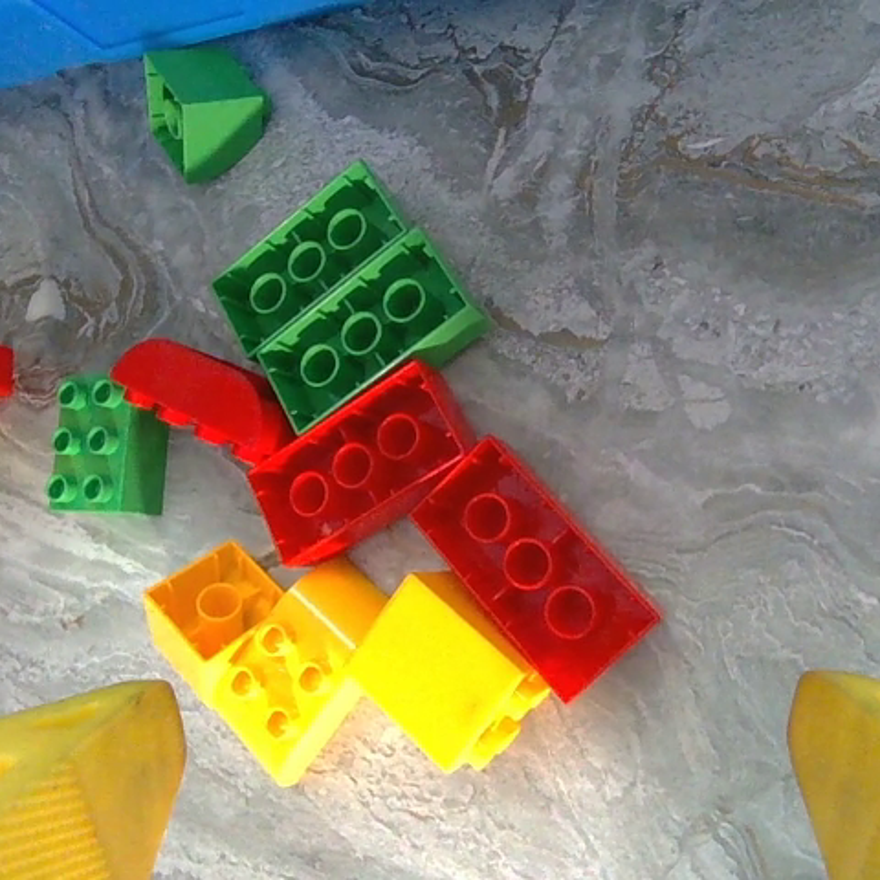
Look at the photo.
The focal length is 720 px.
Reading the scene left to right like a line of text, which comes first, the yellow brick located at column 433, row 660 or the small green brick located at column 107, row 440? the small green brick
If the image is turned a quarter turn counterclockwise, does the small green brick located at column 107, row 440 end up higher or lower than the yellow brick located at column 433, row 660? lower
